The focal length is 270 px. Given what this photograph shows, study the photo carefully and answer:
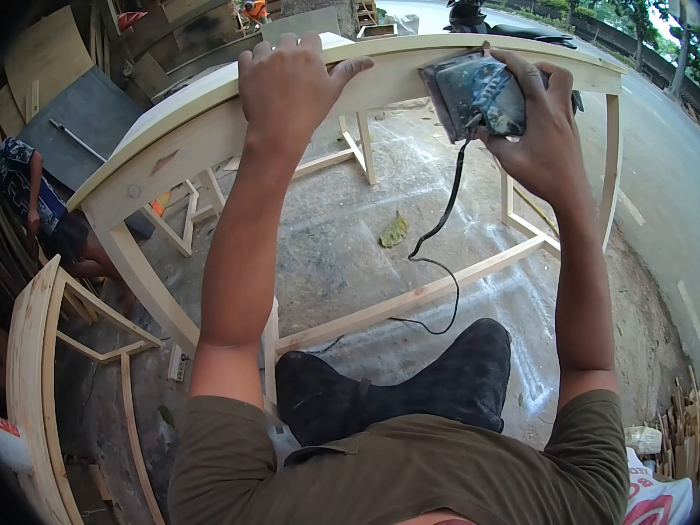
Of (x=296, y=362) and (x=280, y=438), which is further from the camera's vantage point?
(x=280, y=438)

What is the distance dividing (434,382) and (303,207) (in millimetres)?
1051

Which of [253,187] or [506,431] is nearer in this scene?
[253,187]

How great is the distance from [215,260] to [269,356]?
2.009 feet

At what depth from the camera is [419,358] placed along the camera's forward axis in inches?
34.87

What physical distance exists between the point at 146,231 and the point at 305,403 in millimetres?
1680

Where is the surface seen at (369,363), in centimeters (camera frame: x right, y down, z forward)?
(6.5, 35.7, 90.7)

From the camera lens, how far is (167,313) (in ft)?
1.183

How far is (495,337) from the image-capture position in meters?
0.623

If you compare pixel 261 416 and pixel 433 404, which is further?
pixel 433 404

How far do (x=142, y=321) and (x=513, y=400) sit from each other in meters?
1.791

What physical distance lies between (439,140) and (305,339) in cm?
141.0

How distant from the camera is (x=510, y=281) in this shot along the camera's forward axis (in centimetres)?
96.2

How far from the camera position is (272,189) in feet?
0.773

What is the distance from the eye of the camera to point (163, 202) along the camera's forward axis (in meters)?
1.607

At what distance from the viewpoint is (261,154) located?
22.3cm

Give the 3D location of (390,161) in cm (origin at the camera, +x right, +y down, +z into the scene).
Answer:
(22.0, -56.4, 141.4)

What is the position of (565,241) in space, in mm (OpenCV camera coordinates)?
(229, -22, 218)

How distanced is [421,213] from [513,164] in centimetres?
102.8

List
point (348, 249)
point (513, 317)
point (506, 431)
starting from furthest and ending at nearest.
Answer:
1. point (348, 249)
2. point (513, 317)
3. point (506, 431)

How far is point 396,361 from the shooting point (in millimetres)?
891

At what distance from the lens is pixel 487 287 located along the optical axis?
0.970 metres

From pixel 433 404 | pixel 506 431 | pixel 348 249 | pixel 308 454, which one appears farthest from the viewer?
pixel 348 249
